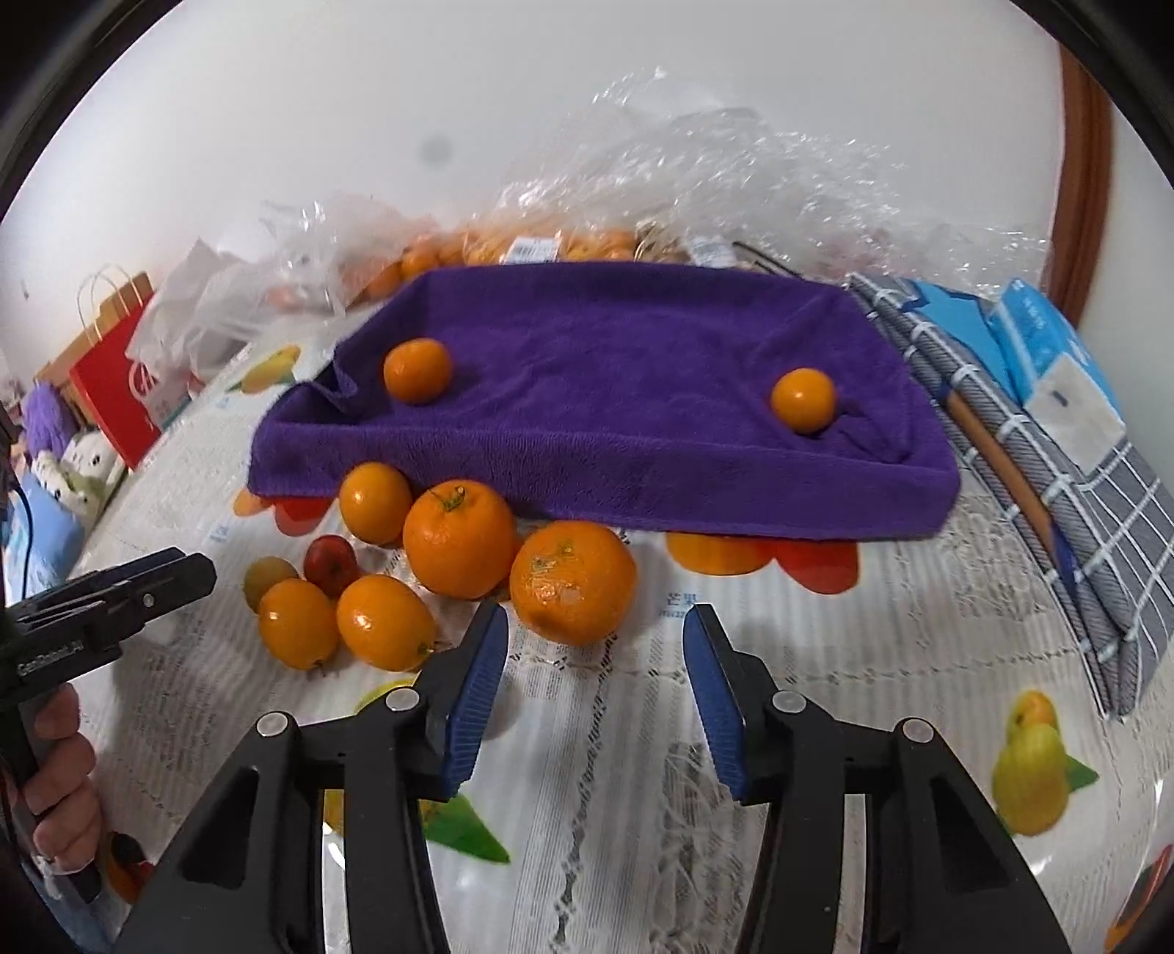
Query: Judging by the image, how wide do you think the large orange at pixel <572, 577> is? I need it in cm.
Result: About 3.9 cm, judging by the image.
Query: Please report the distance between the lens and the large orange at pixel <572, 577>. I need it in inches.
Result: 5.3 in or so.
